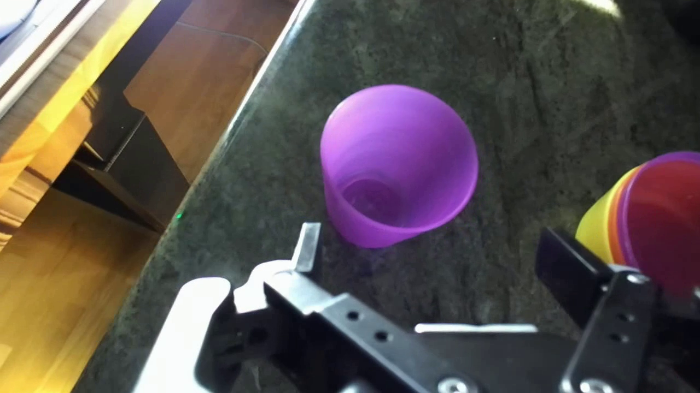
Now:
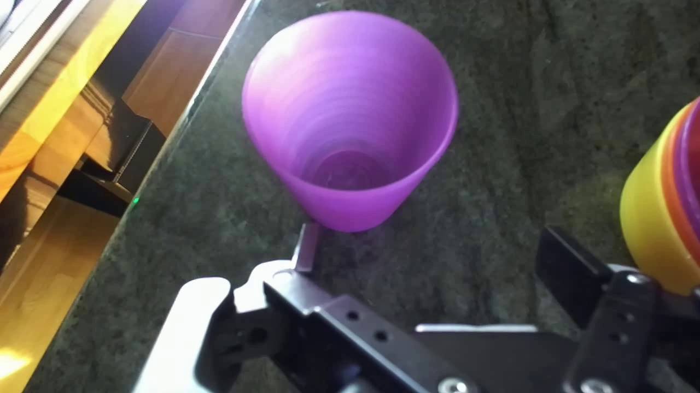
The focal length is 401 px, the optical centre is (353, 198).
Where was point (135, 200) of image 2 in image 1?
[183, 207]
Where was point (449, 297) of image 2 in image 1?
[444, 304]
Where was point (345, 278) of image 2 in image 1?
[363, 284]
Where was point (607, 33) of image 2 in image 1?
[574, 98]
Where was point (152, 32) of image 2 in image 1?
[159, 30]
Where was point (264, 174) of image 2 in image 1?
[298, 193]
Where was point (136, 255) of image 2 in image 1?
[188, 256]
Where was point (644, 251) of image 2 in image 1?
hidden
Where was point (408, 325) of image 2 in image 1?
[410, 325]
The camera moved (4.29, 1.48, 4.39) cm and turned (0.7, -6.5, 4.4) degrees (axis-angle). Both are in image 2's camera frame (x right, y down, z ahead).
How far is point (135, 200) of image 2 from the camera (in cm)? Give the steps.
Same point in image 1: (183, 207)
Lens distortion: small
Without the rotation = (183, 207) rotated by (-0.7, 6.5, -4.4) degrees = (236, 222)
Parallax in x = 236 - 135 = 101 px
Pixels from centre = 236 - 353 = -117 px
Depth = (focal length * move right - pixels from centre * move ahead) / parallax = (401 * 4.29 - (-117) * 4.39) / 101 = (1720.29 - (-513.63)) / 101 = 2233.92 / 101 = 22.1 cm
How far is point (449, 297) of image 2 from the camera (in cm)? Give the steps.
Same point in image 1: (444, 304)
Lens distortion: small
Without the rotation = (444, 304) rotated by (-0.7, 6.5, -4.4) degrees = (502, 304)
Parallax in x = 502 - 449 = 53 px
Pixels from centre = 502 - 353 = 149 px
Depth = (focal length * move right - pixels from centre * move ahead) / parallax = (401 * 4.29 - 149 * 4.39) / 53 = (1720.29 - 654.11) / 53 = 1066.18 / 53 = 20.1 cm
